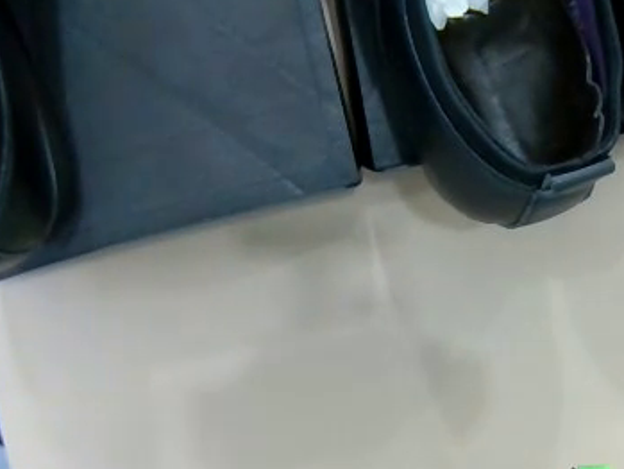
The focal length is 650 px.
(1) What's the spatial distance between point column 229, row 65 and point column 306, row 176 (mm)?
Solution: 63 mm
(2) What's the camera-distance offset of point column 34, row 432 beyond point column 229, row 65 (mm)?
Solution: 69 mm
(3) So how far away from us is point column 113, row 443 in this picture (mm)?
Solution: 358 mm
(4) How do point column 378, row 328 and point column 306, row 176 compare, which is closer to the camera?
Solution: point column 306, row 176
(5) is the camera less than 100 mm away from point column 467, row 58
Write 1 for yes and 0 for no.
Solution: 0
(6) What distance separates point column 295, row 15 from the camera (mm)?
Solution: 288 mm
